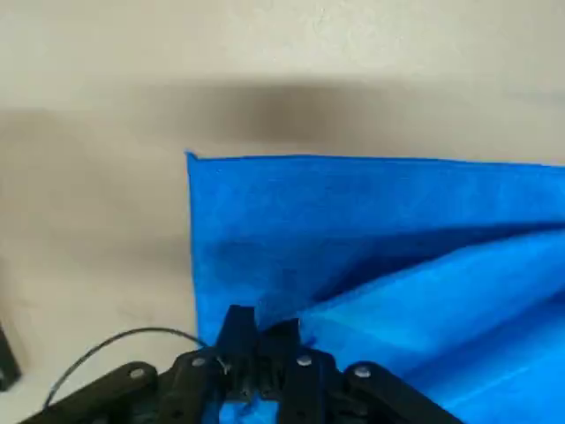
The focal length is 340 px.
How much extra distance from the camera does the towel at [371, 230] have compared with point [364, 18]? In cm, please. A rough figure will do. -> Close to 4 centimeters.
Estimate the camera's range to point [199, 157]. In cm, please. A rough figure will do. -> Somewhere near 21 centimeters.
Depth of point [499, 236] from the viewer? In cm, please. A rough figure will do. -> It's roughly 21 centimeters from the lens.
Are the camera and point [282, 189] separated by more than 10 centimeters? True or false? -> true
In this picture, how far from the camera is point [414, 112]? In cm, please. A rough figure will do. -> Maybe 19 centimeters.
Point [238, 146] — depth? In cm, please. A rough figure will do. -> Close to 21 centimeters.
